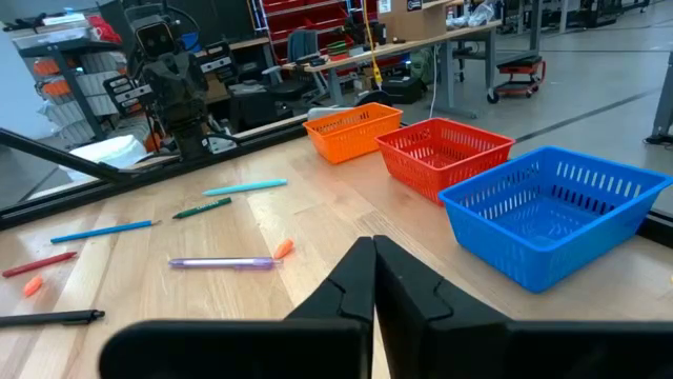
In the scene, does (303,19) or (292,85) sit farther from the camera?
(303,19)

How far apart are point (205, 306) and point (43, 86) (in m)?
2.574

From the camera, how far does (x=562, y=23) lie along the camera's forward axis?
529.1 centimetres

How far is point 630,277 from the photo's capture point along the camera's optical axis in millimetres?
263

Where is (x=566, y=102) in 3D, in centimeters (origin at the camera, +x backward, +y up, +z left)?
(-298.3, 78.5, -201.3)

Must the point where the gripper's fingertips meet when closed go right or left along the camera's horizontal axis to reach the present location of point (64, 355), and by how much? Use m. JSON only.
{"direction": "left", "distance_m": 0.256}

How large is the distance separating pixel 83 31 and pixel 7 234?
7.132 ft

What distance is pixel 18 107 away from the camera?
3.524 metres

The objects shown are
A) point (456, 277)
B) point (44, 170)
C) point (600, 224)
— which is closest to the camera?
point (600, 224)

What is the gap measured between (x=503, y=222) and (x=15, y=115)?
15.896ft

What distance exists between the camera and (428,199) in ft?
1.385

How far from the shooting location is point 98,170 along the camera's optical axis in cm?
61.8

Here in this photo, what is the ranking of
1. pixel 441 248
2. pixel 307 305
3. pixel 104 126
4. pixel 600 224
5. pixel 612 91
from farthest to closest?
pixel 612 91 > pixel 104 126 > pixel 441 248 > pixel 600 224 > pixel 307 305

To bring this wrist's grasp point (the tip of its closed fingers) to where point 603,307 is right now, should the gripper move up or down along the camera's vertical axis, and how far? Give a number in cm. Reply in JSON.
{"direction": "down", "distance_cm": 6.6}

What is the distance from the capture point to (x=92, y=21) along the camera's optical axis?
2280 millimetres

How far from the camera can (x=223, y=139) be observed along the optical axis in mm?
733

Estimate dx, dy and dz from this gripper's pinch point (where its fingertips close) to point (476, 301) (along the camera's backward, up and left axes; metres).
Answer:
(0.045, -0.002, -0.016)

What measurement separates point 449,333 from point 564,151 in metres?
0.367

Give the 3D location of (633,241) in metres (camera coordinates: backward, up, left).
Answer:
(-0.293, -0.043, -0.257)

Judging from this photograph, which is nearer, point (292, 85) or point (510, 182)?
point (510, 182)

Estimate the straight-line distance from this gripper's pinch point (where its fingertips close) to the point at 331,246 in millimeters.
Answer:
269

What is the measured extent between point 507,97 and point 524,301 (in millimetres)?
3676

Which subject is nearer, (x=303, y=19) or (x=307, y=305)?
(x=307, y=305)

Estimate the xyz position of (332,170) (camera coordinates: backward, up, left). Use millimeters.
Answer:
(-555, 35, 9)

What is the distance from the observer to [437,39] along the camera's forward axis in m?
2.654

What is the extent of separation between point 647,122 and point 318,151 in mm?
2846

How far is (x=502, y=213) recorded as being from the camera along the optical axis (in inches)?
13.95
